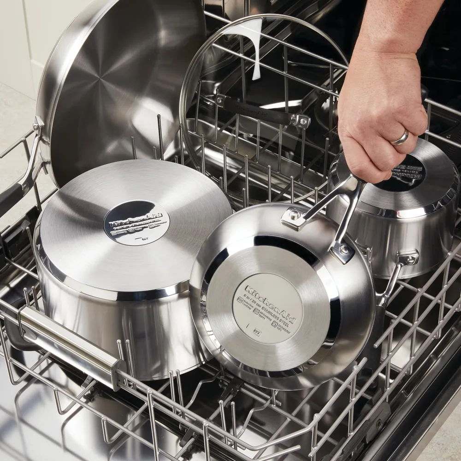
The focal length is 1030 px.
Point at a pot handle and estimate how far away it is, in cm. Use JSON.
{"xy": [262, 112], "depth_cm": 139.0}
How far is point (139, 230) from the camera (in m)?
1.205
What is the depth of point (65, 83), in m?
1.284
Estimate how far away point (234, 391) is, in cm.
117.5
